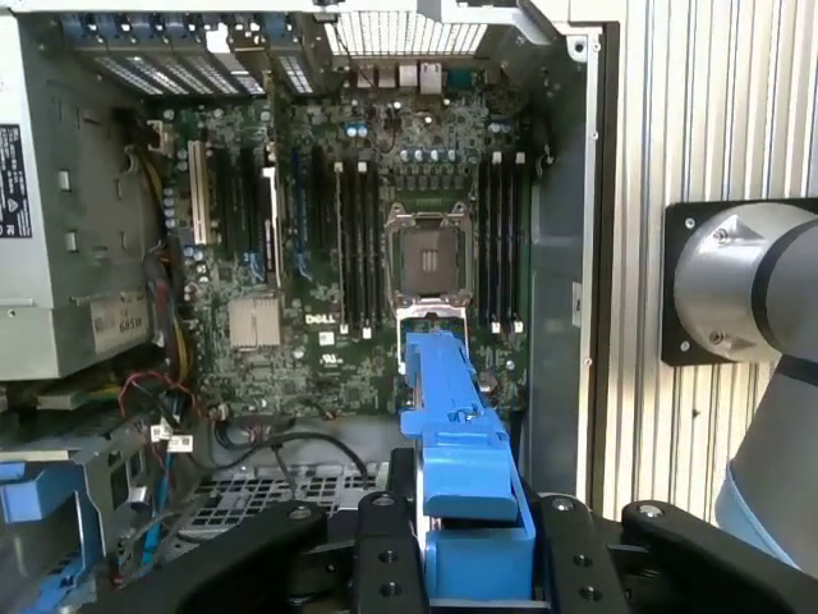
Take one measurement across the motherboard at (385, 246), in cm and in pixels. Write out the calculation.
True span: about 30.7 cm
Edge pixels: (183, 259), (527, 238)
Span in the image = sqrt((527 - 183)^2 + (259 - 238)^2) = 345 px
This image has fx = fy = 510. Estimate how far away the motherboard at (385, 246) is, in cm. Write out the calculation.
Distance = focal length * true span / span in the image = 510 * 30.7 / 345 = 45.4 cm
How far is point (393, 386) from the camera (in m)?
0.477
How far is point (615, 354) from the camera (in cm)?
51.4
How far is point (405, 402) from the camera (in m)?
0.479
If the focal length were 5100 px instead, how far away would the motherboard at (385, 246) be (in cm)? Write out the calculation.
Distance = focal length * true span / span in the image = 5100 * 30.7 / 345 = 453.8 cm
